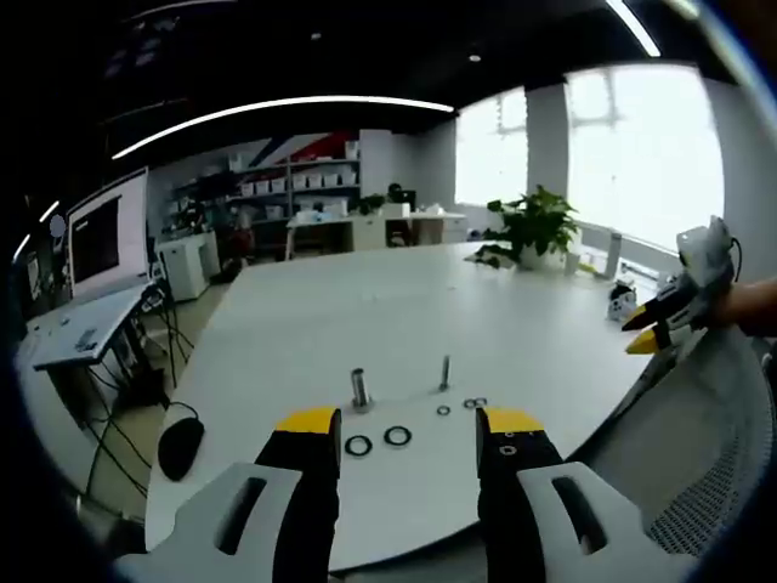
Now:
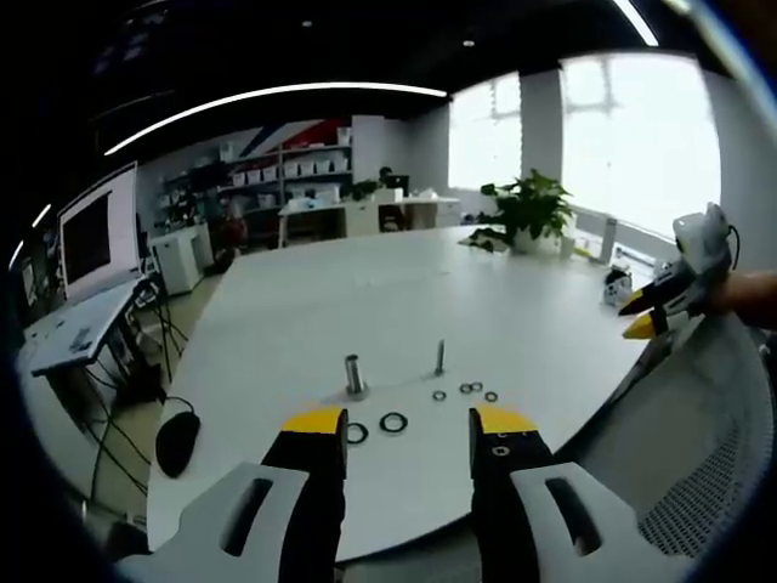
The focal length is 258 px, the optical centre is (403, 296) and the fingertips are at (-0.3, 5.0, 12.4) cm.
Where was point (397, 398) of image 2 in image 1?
[402, 413]
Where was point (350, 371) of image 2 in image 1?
[356, 384]
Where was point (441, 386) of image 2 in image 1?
[445, 401]
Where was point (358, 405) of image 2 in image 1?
[363, 417]
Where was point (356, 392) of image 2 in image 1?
[361, 405]
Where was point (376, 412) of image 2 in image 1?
[381, 425]
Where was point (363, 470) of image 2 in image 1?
[367, 482]
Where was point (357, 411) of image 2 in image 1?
[361, 423]
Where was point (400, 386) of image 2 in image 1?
[405, 401]
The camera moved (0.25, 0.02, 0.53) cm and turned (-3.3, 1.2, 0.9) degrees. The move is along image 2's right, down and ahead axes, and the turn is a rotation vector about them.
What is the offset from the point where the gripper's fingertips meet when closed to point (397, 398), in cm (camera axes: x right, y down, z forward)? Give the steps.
In image 1: (402, 413)
Lens distortion: small
Without the rotation = (402, 413) rotated by (3.3, -1.2, -0.9) degrees = (398, 396)
Shift in y = 396 − 398 = -2 px, too small to triangulate
Estimated depth ≈ 34.5 cm
Right of the camera ≈ -0.8 cm
Down from the camera ≈ 14.5 cm
Offset = (right, down, depth) − fingertips = (-0.8, 14.5, 34.5) − (-0.3, 5.0, 12.4) = (-0.5, 9.5, 22.1) cm
Between the fingers? no
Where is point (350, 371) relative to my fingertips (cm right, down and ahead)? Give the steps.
In image 1: (356, 384)
Lens distortion: small
Without the rotation = (356, 384) rotated by (3.3, -1.2, -0.9) degrees = (353, 369)
Shift in x = 353 − 350 = 3 px, too small to triangulate
Estimated depth ≈ 32.8 cm
Right of the camera ≈ -7.1 cm
Down from the camera ≈ 9.9 cm
Offset = (right, down, depth) − fingertips = (-7.1, 9.9, 32.8) − (-0.3, 5.0, 12.4) = (-6.8, 4.9, 20.4) cm
Between the fingers? no
